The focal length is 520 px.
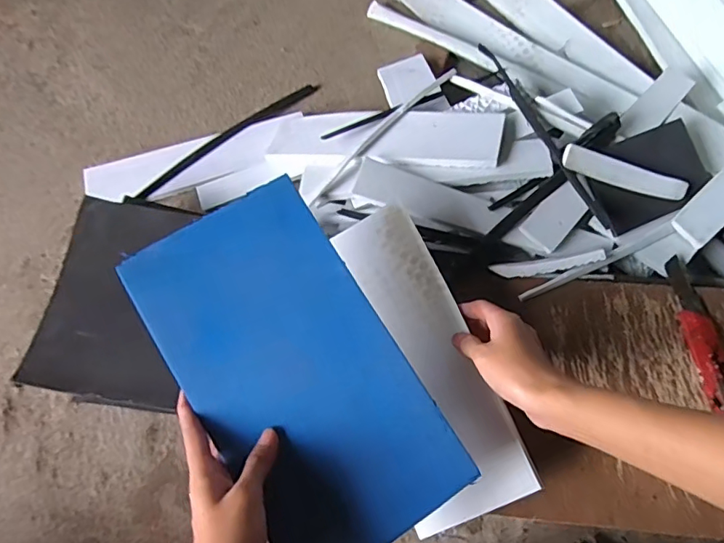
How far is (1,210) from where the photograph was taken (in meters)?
0.720

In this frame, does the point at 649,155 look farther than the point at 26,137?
No

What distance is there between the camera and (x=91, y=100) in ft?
2.493

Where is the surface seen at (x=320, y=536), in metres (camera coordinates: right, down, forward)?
(-0.029, 0.189, 0.373)

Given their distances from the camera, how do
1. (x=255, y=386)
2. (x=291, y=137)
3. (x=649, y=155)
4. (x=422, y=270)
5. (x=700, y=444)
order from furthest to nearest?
(x=291, y=137), (x=649, y=155), (x=422, y=270), (x=255, y=386), (x=700, y=444)

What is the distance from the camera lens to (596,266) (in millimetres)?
501

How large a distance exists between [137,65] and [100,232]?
0.310 meters

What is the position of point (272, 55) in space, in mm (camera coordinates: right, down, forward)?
(-126, -310, 752)

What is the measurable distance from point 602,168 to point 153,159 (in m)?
0.552

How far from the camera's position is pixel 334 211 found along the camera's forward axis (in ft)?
2.018

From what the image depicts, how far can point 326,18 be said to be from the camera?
30.45 inches

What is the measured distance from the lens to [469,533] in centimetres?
50.5

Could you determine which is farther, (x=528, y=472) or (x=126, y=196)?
(x=126, y=196)

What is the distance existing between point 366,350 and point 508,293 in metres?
0.182

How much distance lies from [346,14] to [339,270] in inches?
20.32

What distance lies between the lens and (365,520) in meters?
0.376

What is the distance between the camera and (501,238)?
0.544 metres

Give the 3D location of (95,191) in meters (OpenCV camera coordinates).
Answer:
(-0.325, -0.099, 0.669)

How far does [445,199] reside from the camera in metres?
0.559

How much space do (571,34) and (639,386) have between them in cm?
47.2

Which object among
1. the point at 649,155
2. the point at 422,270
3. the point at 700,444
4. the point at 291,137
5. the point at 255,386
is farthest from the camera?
the point at 291,137

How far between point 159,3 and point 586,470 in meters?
0.854

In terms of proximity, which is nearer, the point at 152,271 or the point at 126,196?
the point at 152,271
